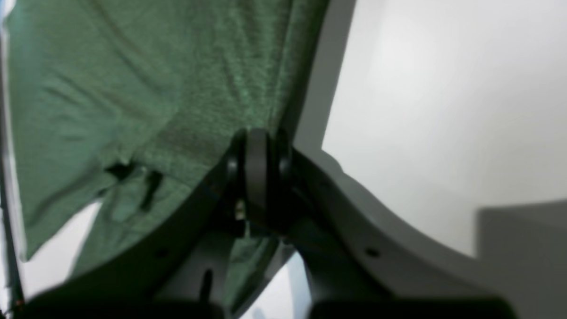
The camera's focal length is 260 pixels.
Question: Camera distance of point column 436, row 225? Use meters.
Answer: 0.104 m

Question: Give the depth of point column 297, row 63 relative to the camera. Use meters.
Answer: 0.122 m

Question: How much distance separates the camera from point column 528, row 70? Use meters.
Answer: 0.087 m

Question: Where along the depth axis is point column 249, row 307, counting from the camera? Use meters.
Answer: 0.147 m

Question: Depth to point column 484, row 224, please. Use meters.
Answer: 0.096 m

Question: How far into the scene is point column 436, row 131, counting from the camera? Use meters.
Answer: 0.103 m

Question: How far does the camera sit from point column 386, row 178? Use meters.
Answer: 0.114 m

